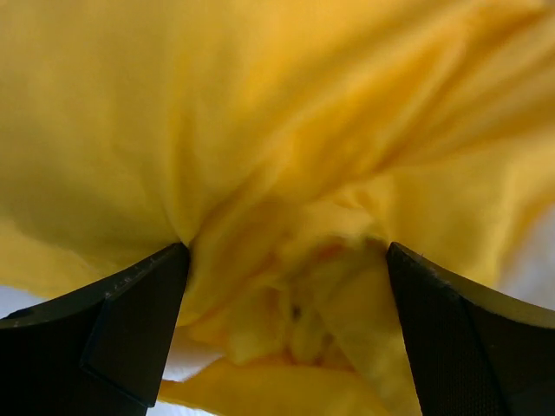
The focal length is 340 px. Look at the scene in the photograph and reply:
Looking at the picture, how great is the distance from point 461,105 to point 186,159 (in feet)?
0.376

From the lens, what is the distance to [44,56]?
123 millimetres

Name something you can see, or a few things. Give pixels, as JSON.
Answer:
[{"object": "pillowcase", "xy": [277, 130]}]

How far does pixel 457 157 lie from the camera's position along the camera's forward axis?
13.8 cm

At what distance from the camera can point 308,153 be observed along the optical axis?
0.135m

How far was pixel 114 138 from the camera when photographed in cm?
12.8

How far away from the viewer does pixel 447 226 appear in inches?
5.39

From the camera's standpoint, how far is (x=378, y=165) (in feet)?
0.456

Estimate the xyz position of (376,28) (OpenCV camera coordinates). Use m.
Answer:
(0.039, -0.067, 0.127)

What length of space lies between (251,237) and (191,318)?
0.137 ft

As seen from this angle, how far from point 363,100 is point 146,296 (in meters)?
0.106

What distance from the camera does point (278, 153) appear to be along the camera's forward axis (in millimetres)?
131

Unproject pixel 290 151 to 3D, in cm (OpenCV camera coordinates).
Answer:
(0.6, -2.1, 13.3)

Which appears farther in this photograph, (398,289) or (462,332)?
(398,289)

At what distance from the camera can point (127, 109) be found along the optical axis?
12.7cm

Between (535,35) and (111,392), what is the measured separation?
197 millimetres

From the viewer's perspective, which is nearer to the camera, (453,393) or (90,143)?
(453,393)
